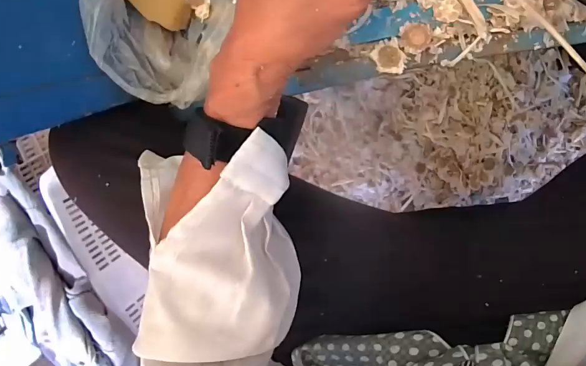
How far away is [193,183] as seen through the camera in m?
0.215

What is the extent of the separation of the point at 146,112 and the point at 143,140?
0.024m

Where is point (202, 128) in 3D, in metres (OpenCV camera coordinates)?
(-0.048, -0.027, 0.198)

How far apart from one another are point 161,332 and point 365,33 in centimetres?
26.8

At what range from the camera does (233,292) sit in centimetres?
21.2

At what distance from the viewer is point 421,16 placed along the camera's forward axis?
0.882 ft

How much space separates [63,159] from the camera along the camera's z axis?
0.306m

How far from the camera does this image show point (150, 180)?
0.245 metres

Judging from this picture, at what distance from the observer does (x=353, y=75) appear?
30.3 cm

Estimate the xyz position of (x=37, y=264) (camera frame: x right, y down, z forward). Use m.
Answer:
(-0.522, 0.186, 0.642)

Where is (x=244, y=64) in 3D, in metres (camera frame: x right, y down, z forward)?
(-0.027, -0.061, 0.194)

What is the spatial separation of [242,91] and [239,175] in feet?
0.145

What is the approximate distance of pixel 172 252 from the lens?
209 millimetres

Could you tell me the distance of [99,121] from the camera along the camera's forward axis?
29.7 cm

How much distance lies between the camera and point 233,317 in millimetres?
216
